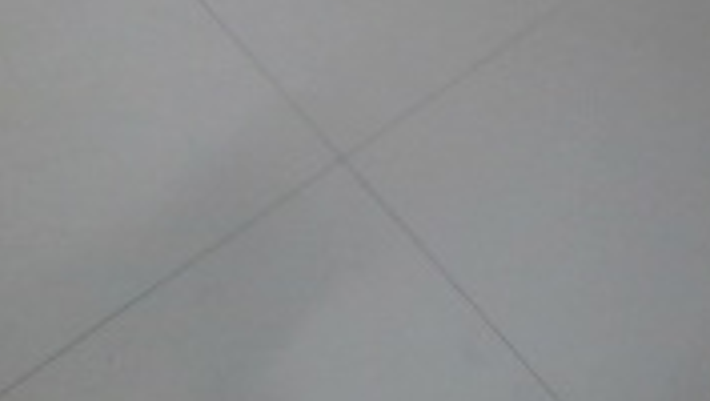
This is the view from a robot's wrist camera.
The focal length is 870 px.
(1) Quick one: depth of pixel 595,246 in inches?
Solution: 9.4
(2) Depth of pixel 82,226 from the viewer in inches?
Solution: 7.8
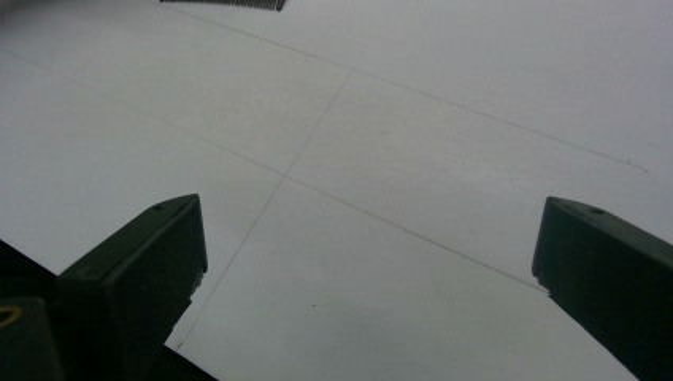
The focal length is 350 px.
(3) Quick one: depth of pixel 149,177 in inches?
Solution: 8.4
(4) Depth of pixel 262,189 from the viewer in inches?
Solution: 8.1
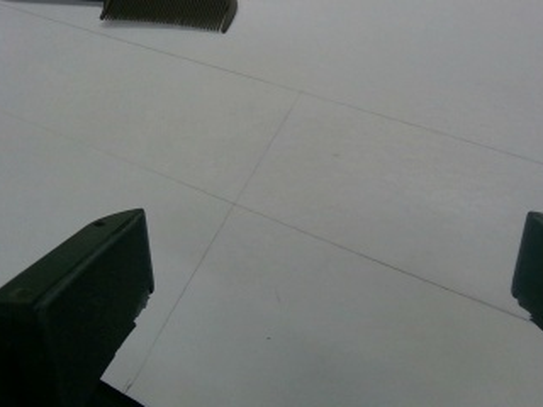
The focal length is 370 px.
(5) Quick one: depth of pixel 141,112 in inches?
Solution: 10.2
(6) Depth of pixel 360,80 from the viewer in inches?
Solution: 9.7
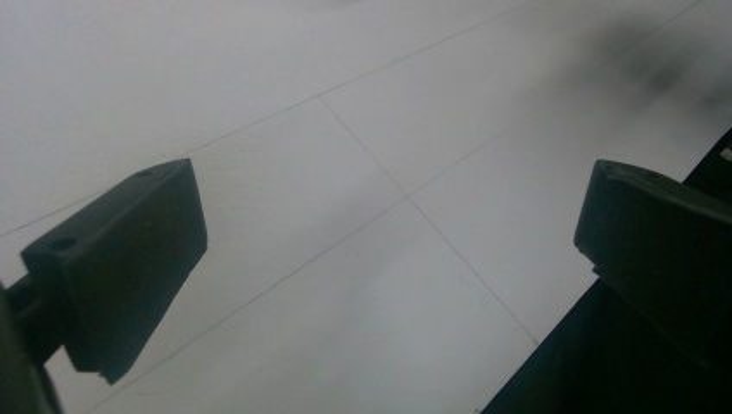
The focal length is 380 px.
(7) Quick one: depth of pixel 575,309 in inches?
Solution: 8.5
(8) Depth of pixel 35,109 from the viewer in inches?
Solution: 8.2
